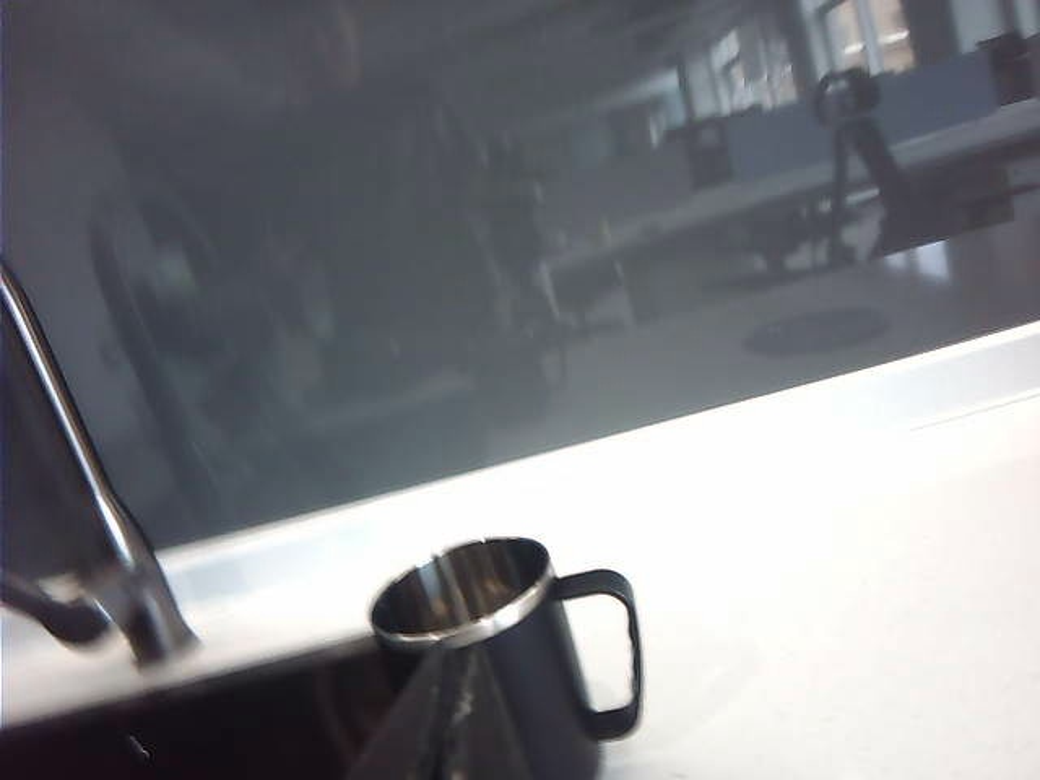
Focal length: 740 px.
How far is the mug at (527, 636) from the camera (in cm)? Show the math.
Physical size ≈ 12.1 cm
Opposite edges: (430, 561), (636, 722)
Size in the image = √((636 − 430)² + (722 − 561)²) = 261 px
Depth = focal length × physical size ÷ size in the image = 740 × 12.1 ÷ 261 = 34.3 cm
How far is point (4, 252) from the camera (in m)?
0.585
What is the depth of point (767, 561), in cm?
48.6
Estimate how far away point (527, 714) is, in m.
0.294
